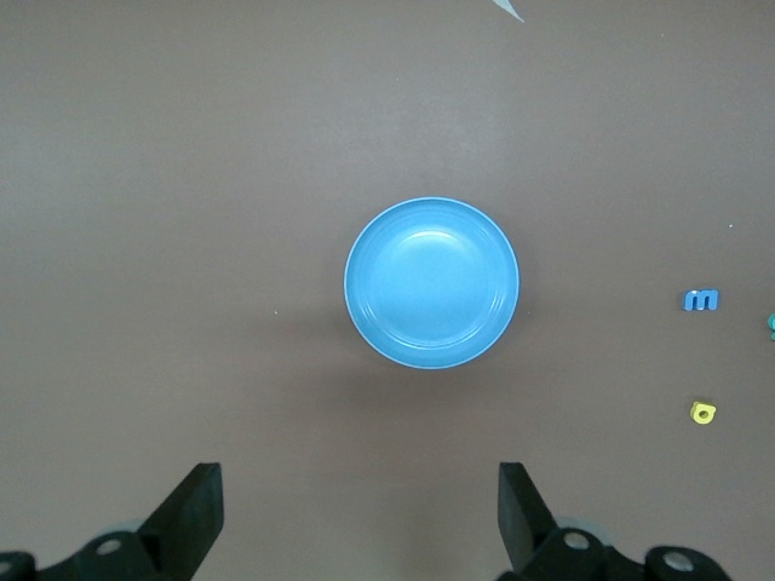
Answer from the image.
How far away along the pointing direction is the blue plate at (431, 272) from the gripper fingertips? No need to be exact.

~39 cm.

What would it take, sideways and vertically, for the arm to point at the blue plate? No need to be exact.

Right 6 cm / up 5 cm.

